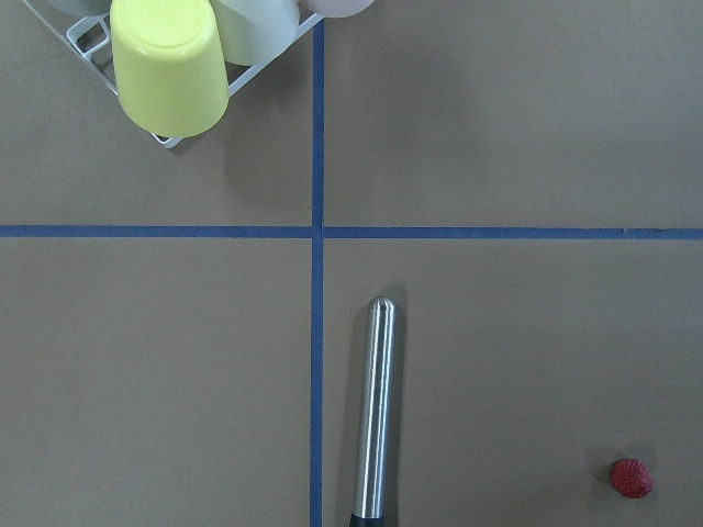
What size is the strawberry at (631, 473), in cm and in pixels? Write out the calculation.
True span ≈ 3.0 cm
Edges: (631, 458), (631, 497)
Apparent span = 497 − 458 = 39 px
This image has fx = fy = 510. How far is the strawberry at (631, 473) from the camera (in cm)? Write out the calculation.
Depth = focal length × true span / apparent span = 510 × 3.0 / 39 = 39.2 cm
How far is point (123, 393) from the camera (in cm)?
42.2
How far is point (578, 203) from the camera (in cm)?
44.3
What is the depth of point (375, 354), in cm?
41.5
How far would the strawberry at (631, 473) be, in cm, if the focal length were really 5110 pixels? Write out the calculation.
Depth = focal length × true span / apparent span = 5110 × 3.0 / 39 = 393.1 cm
